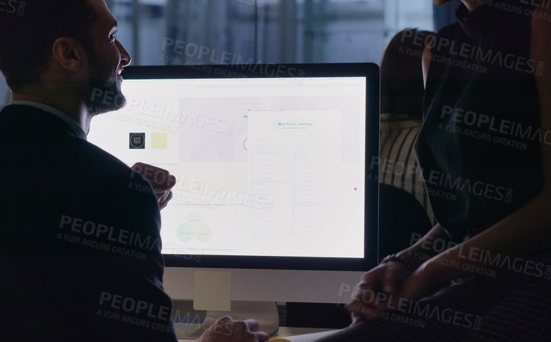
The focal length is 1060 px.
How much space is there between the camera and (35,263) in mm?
1416

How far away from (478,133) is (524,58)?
14 cm

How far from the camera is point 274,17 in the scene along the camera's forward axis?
582cm

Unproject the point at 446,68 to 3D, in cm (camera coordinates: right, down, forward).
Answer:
(29, -17, 182)

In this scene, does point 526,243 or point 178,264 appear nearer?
point 526,243

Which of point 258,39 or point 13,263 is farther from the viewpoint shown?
point 258,39

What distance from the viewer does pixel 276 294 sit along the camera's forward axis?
2.04 m

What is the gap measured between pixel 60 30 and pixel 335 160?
58cm

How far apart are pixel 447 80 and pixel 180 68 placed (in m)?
0.54

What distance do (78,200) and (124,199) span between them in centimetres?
6

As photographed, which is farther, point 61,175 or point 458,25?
point 458,25

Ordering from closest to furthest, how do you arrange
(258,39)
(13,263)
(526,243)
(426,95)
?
1. (13,263)
2. (526,243)
3. (426,95)
4. (258,39)

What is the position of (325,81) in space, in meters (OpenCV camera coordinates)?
(0.09, -0.17, 2.02)

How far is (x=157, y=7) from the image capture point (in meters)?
5.31

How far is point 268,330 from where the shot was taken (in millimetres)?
2140

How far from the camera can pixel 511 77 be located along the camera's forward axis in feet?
5.54

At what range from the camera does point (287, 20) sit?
5.95 meters

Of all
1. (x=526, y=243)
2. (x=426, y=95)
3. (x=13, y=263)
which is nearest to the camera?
(x=13, y=263)

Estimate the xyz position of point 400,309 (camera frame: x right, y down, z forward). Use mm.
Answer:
(205, 229, 1801)

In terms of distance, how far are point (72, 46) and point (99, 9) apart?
0.30ft

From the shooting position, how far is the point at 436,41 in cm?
190

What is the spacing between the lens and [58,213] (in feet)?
4.74

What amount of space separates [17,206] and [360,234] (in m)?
0.74
